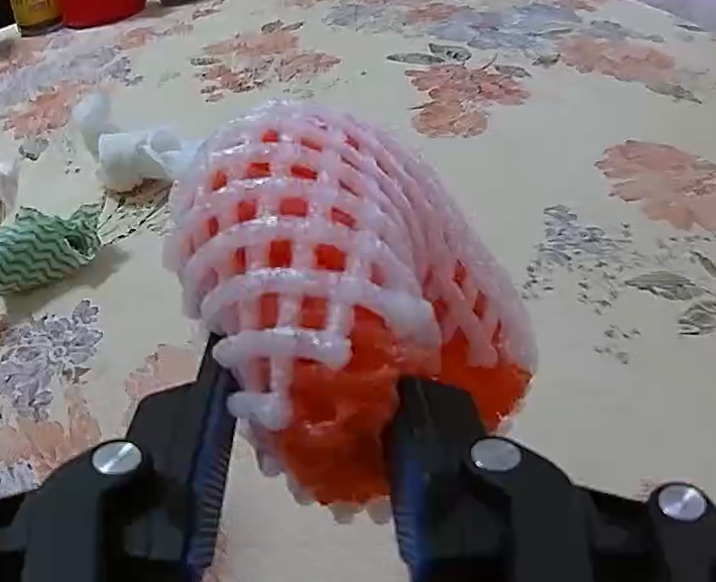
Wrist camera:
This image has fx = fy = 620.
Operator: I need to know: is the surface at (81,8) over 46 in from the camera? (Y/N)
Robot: N
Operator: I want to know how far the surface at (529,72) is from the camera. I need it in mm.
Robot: 507 mm
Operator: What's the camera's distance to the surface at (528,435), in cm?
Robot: 22.7 cm
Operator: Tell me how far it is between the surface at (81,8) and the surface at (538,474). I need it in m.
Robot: 0.939 m
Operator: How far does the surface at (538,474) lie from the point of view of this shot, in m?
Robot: 0.078 m
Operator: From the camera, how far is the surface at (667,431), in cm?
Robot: 21.8 cm
